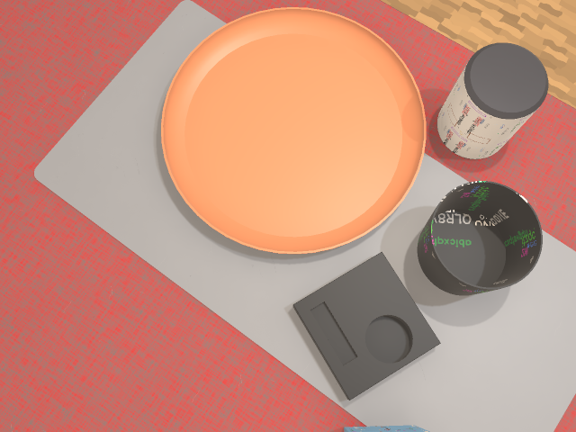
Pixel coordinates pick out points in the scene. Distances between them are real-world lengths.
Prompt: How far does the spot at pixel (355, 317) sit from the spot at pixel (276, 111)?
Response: 228 millimetres

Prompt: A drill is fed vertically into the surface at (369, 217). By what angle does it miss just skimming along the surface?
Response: 61 degrees

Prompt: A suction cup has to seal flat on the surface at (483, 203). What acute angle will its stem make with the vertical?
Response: 87 degrees

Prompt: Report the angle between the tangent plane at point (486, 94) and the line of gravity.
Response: 90 degrees

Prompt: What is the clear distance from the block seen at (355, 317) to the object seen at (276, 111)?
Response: 22 millimetres

